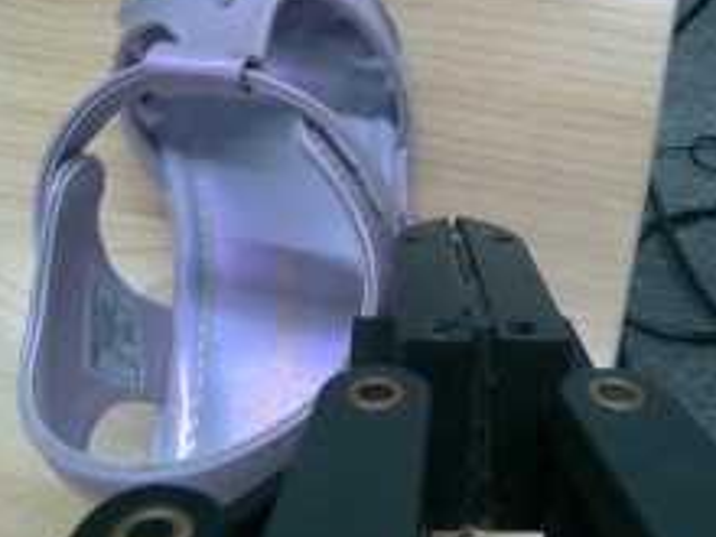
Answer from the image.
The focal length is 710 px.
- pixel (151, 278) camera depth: 0.18 metres.
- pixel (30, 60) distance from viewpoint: 0.22 metres.
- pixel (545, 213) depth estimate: 0.17 metres.
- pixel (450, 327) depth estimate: 0.08 metres.
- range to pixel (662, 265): 0.85 metres.
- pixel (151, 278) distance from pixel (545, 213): 0.10 metres.
